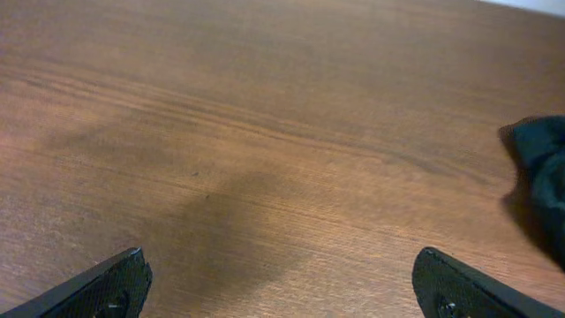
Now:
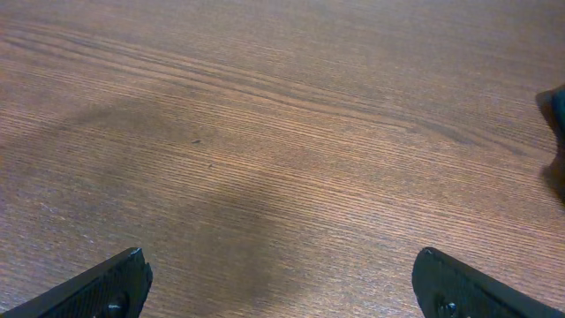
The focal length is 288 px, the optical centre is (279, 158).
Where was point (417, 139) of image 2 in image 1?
[392, 170]
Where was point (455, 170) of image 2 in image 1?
[426, 198]
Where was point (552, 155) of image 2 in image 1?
[512, 184]
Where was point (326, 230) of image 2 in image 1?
[311, 254]
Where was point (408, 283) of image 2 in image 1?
[383, 302]
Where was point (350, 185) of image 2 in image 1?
[333, 212]
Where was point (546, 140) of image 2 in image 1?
[507, 169]
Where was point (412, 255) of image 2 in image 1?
[387, 276]
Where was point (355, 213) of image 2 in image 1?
[337, 238]
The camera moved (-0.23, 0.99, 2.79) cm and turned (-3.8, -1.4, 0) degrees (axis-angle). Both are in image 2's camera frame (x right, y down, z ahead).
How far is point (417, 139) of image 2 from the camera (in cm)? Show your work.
Match in image 1: (392, 170)
Lens distortion: small
Corrected for the turn = (392, 170) rotated by (3.8, 1.4, 0) degrees = (400, 151)
Disparity in x = 400 - 417 = -17 px
Pixels from centre = 400 - 279 = 121 px
Depth = (focal length * move right - pixels from centre * move ahead) / disparity = (288 * (-0.23) - 121 * 2.79) / (-17) = (-66.24 - 337.59) / (-17) = -403.83 / (-17) = 23.8 cm
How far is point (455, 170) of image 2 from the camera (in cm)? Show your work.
Match in image 1: (426, 198)
Lens distortion: small
Corrected for the turn = (426, 198) rotated by (3.8, 1.4, 0) degrees = (434, 179)
Disparity in x = 434 - 455 = -21 px
Pixels from centre = 434 - 279 = 155 px
Depth = (focal length * move right - pixels from centre * move ahead) / disparity = (288 * (-0.23) - 155 * 2.79) / (-21) = (-66.24 - 432.45) / (-21) = -498.69 / (-21) = 23.7 cm
